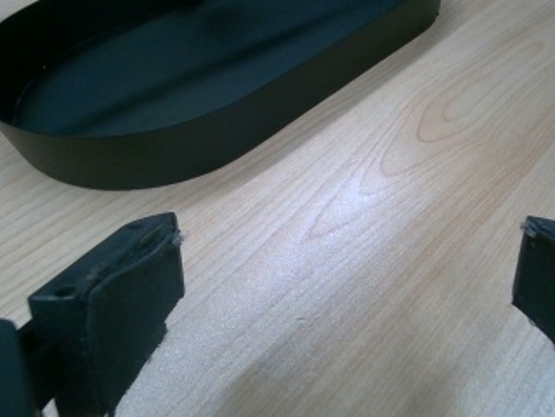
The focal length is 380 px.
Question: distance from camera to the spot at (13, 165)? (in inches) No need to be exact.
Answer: 7 in from the camera.

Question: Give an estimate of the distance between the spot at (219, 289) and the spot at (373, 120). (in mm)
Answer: That's roughly 112 mm.

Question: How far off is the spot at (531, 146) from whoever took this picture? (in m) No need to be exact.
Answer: Estimated at 0.17 m.

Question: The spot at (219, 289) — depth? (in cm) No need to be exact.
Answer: About 14 cm from the camera.

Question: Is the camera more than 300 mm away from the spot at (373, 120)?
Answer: no

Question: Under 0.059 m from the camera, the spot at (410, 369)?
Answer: no

